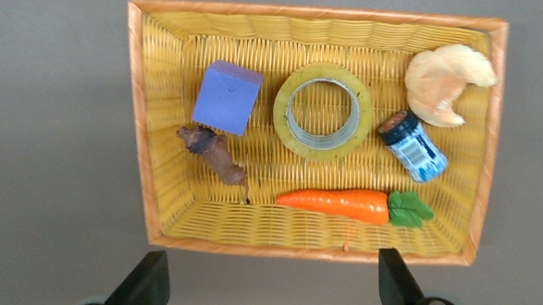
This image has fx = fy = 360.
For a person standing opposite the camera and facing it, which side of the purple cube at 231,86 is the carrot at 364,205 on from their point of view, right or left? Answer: Left
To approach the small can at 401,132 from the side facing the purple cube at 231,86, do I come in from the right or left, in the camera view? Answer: Left
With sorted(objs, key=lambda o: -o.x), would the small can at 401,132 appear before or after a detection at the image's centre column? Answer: Before
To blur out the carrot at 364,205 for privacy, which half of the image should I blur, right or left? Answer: Right
